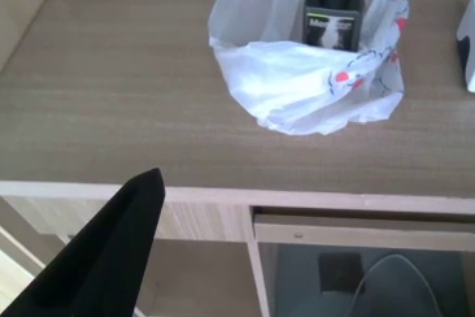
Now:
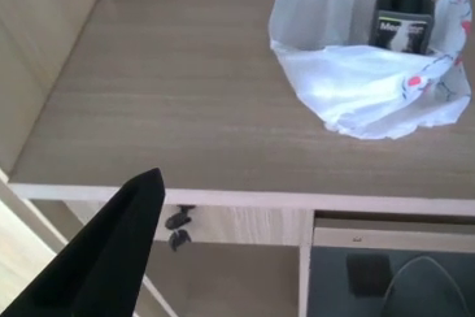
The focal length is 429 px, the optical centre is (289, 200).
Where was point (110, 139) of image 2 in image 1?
[46, 135]
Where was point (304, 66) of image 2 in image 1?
[233, 63]
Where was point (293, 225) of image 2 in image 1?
[232, 221]
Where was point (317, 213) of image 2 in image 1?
[254, 209]
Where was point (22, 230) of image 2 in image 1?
out of view
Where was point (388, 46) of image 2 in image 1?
[319, 42]
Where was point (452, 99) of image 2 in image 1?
[385, 95]
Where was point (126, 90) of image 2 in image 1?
[66, 87]
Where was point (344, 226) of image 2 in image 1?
[284, 222]
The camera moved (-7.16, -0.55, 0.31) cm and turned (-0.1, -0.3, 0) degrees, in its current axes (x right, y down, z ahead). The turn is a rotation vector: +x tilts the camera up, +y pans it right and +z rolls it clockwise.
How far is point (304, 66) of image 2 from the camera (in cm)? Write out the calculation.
Match in image 1: (233, 63)
Lens distortion: small
Without the rotation = (233, 63) rotated by (0.1, 0.3, 0) degrees = (235, 62)
Disparity in x = 235 - 304 = -69 px
Pixels from centre = 235 - 289 = -54 px
Depth = (focal length · move right - pixels from centre · move ahead) / disparity = (429 · (-7.16) - (-54) · 0.31) / (-69) = (-3071.64 - (-16.74)) / (-69) = -3054.9 / (-69) = 44.3 cm
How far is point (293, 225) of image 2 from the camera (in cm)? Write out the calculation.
Match in image 1: (232, 221)
Lens distortion: small
Without the rotation = (232, 221) rotated by (0.1, 0.3, 0) degrees = (234, 220)
Disparity in x = 234 - 293 = -59 px
Pixels from centre = 234 - 289 = -55 px
Depth = (focal length · move right - pixels from centre · move ahead) / disparity = (429 · (-7.16) - (-55) · 0.31) / (-59) = (-3071.64 - (-17.05)) / (-59) = -3054.59 / (-59) = 51.8 cm
